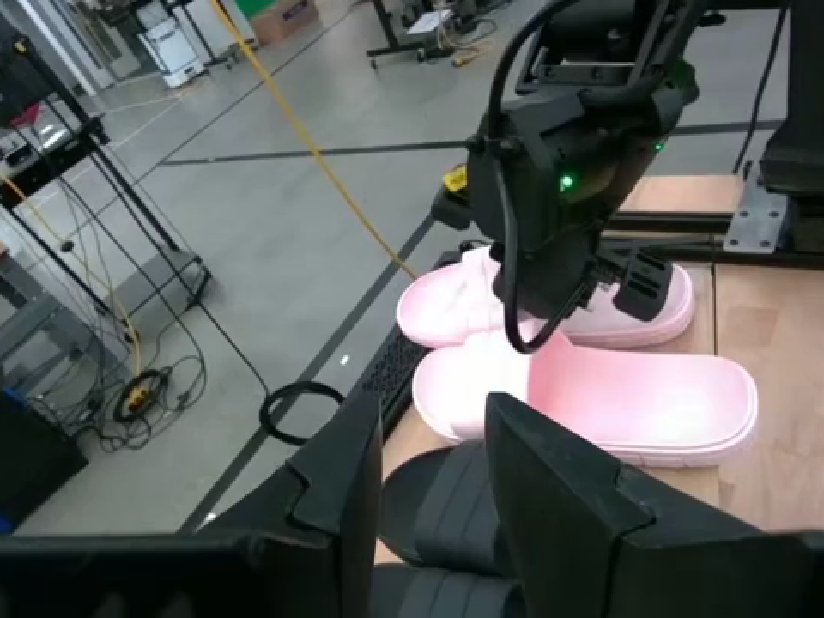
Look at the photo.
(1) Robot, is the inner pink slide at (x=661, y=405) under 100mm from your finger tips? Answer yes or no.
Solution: no
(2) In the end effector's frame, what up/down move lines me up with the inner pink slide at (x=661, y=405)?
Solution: down 130mm
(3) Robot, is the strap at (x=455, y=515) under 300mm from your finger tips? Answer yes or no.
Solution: yes
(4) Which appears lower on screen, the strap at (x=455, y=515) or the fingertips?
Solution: the strap at (x=455, y=515)
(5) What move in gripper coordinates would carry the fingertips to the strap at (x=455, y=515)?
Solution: right 36mm, down 175mm, forward 179mm
